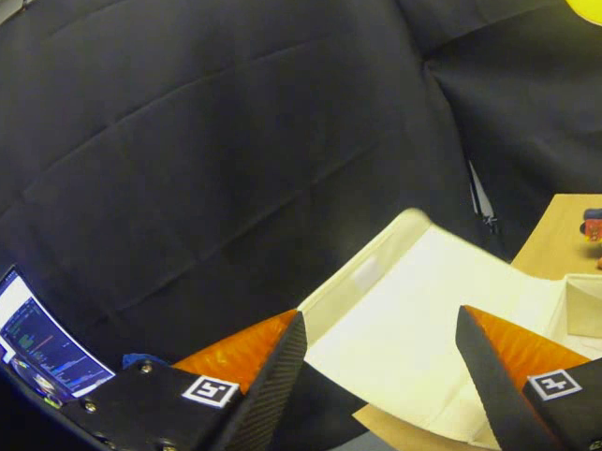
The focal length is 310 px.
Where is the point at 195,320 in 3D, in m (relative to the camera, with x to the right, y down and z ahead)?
(-0.261, 0.257, 0.670)

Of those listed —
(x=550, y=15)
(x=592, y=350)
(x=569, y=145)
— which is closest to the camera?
(x=592, y=350)

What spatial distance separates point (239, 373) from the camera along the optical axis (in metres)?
0.097

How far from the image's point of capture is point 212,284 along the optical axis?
67.6 cm

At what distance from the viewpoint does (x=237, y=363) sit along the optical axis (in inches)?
4.10

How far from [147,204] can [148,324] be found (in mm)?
313

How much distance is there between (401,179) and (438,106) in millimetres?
307

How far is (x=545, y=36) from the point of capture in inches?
16.83

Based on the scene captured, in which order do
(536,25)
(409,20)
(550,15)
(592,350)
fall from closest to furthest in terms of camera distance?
(592,350) < (550,15) < (536,25) < (409,20)

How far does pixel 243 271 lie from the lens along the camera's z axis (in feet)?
2.298

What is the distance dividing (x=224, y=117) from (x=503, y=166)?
839 millimetres

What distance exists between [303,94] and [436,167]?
47.0 cm

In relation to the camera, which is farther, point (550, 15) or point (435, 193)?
point (435, 193)

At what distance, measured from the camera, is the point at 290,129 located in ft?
2.281

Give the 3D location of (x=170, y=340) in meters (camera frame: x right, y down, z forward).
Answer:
(-0.331, 0.317, 0.652)

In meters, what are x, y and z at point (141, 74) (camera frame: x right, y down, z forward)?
(-0.376, -0.349, 0.529)

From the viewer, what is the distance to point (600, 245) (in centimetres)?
39.6

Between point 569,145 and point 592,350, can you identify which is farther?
point 569,145

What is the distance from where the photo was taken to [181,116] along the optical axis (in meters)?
0.593

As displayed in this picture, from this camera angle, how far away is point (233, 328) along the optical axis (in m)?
0.703

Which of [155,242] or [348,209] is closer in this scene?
[155,242]

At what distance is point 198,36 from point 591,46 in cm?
93.3

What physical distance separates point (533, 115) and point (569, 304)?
2.183ft
